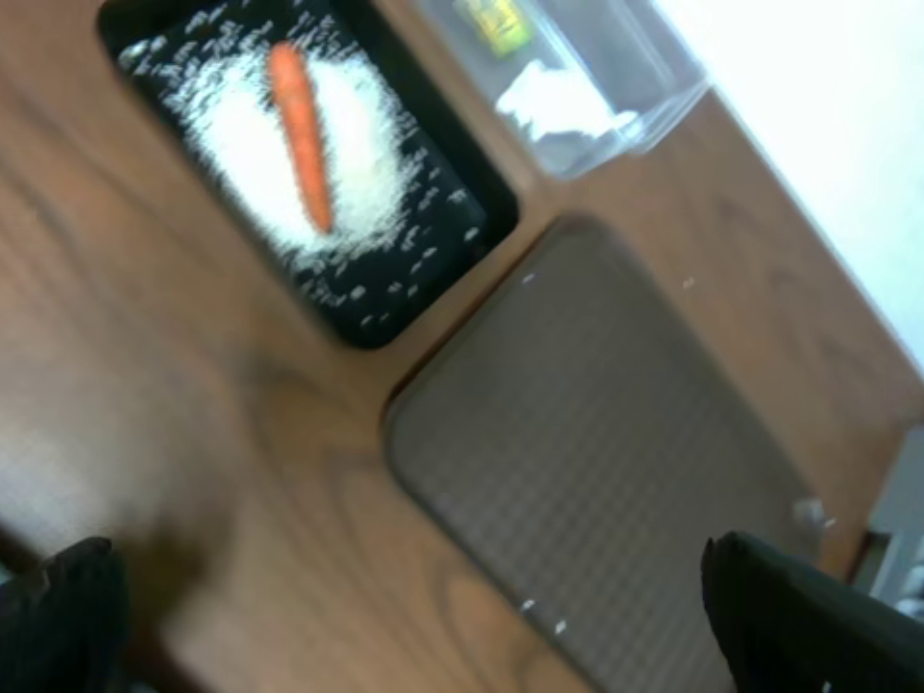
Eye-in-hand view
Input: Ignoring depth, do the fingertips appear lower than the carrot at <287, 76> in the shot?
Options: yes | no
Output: yes
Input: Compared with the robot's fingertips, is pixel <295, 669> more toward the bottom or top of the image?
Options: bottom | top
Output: bottom
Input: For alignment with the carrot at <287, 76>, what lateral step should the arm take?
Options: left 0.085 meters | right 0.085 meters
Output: left 0.085 meters
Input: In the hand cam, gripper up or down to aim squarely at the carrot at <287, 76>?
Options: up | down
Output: up
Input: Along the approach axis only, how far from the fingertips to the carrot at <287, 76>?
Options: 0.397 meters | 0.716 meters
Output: 0.397 meters
